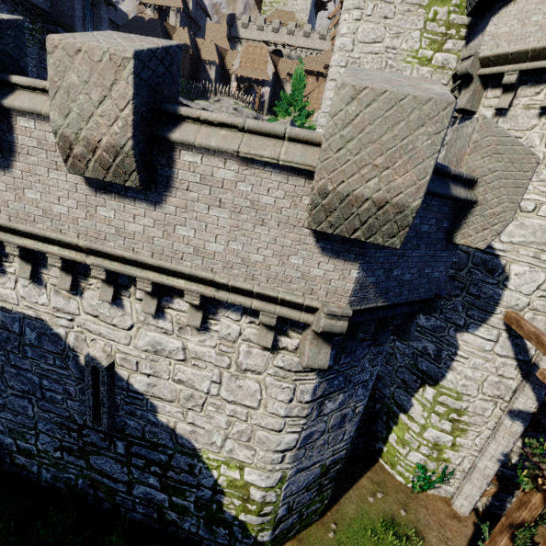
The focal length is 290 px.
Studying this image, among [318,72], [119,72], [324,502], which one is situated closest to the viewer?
[119,72]

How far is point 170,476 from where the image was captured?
25.5 feet

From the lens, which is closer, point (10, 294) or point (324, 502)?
point (10, 294)

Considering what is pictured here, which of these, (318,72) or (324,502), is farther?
(318,72)

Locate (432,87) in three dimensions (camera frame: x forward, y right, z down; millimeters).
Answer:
(3674, 1974, -2289)

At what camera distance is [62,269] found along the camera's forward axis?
6277 millimetres

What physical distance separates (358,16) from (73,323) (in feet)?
42.1

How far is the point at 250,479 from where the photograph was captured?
7198 millimetres

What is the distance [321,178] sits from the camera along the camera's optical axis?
149 inches

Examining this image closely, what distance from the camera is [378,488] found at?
10997 mm

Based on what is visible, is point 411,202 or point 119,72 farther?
point 119,72

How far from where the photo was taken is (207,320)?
6092 mm

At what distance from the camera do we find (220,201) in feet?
15.7

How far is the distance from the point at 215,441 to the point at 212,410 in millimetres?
936

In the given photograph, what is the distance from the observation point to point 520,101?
8.09m

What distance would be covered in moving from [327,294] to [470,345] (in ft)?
23.6

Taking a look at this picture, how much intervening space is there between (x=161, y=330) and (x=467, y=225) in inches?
262

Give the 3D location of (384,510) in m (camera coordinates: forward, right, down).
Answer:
(10.27, 3.97, 8.45)

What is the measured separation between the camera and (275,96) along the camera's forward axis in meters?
49.0

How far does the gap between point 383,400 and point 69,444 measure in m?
10.9

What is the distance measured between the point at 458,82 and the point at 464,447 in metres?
12.4

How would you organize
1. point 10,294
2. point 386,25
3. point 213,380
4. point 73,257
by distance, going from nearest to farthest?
point 73,257 < point 213,380 < point 10,294 < point 386,25

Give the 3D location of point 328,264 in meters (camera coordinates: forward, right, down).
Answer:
(4.79, 0.91, -0.14)
